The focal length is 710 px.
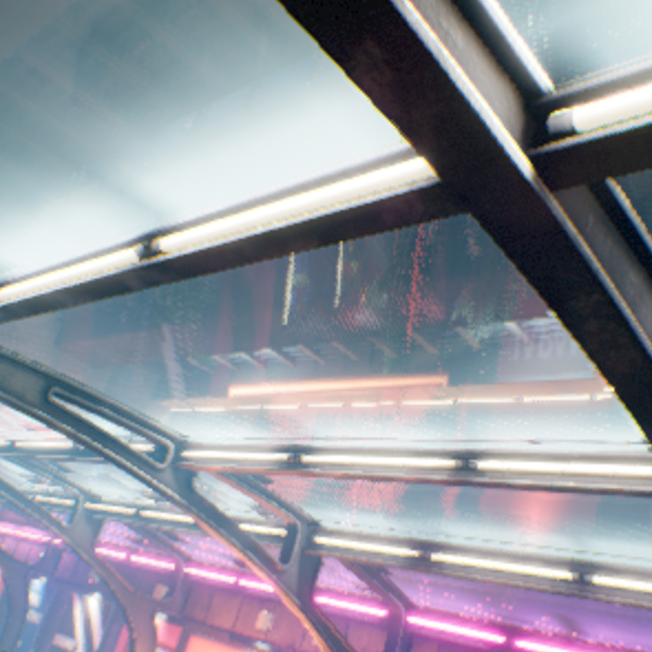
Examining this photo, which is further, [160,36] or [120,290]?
[160,36]

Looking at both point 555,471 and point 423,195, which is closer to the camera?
point 423,195

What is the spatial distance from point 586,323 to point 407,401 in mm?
21976

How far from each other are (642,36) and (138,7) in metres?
9.22

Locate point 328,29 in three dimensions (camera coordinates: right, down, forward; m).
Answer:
(0.01, -0.81, 2.14)

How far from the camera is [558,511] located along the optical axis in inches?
1370

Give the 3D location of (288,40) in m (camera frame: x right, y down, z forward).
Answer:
(-0.67, -5.40, 14.81)

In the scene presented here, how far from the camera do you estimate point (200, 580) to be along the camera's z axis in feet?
55.7

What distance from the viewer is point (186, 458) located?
31.5 feet

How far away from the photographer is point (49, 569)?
877 inches

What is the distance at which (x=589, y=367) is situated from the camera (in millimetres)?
19576

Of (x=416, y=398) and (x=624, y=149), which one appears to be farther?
(x=416, y=398)

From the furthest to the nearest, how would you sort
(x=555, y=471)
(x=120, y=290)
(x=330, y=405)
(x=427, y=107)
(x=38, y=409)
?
(x=330, y=405), (x=38, y=409), (x=555, y=471), (x=120, y=290), (x=427, y=107)

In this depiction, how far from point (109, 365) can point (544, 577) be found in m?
26.2

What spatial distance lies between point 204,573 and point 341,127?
36.4ft

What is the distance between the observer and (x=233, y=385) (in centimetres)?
3076

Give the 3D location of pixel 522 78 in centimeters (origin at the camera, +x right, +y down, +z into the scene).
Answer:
(69, -83, 256)

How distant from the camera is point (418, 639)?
1335 centimetres

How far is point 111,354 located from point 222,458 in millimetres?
22225

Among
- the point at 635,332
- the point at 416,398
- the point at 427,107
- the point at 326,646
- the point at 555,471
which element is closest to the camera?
the point at 427,107

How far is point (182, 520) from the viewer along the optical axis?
1377cm

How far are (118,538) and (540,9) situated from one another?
18.5m

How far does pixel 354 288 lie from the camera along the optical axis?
763 inches
